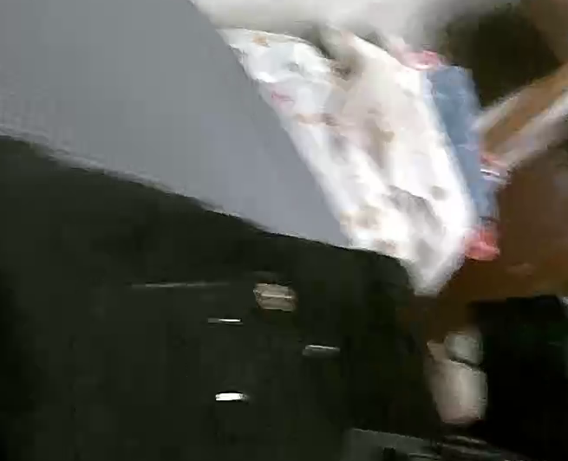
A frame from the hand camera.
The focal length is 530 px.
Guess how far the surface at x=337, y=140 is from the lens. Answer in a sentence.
From the look of it, the surface at x=337, y=140 is 92.4 centimeters from the camera.

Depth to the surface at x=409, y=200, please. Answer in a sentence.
The picture puts the surface at x=409, y=200 at a depth of 95.2 centimeters.

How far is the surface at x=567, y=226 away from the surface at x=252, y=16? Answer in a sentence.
Taking depth into account, the surface at x=567, y=226 and the surface at x=252, y=16 are 346.0 centimeters apart.

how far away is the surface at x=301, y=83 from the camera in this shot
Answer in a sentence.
The surface at x=301, y=83 has a depth from the camera of 89.1 centimeters.

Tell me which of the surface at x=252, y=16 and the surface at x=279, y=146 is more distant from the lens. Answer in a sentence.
Comparing the surface at x=279, y=146 and the surface at x=252, y=16, the more distant object is the surface at x=252, y=16.

